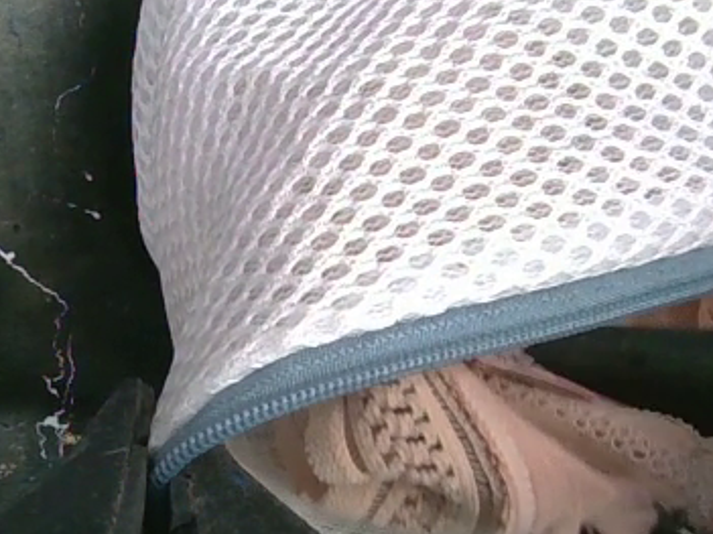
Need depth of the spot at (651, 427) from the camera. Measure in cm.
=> 16.9cm
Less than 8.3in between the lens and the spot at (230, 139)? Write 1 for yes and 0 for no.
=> 1
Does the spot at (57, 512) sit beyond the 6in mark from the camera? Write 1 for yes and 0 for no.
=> 0
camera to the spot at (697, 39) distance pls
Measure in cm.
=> 13.1cm
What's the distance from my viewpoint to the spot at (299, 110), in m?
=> 0.120m
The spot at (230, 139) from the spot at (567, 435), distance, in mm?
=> 80mm
